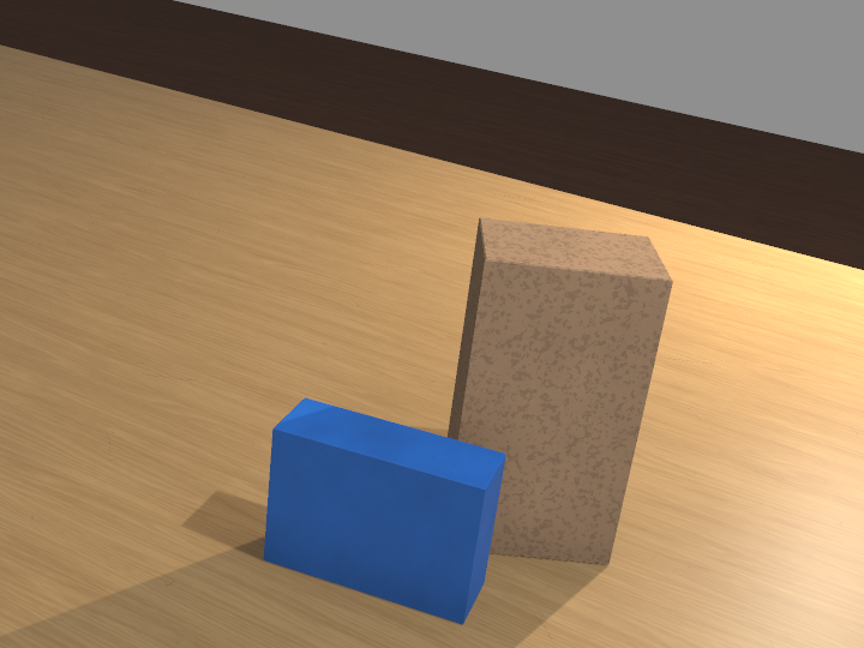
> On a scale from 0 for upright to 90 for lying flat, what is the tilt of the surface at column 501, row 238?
About 90 deg
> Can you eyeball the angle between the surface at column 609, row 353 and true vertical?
About 0 deg
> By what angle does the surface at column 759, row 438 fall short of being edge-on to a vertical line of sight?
About 90 deg
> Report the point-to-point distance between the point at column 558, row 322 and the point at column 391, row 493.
About 0.131 meters
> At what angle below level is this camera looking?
About 24 deg
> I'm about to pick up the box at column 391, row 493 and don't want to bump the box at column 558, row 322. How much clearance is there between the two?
About 0.021 meters
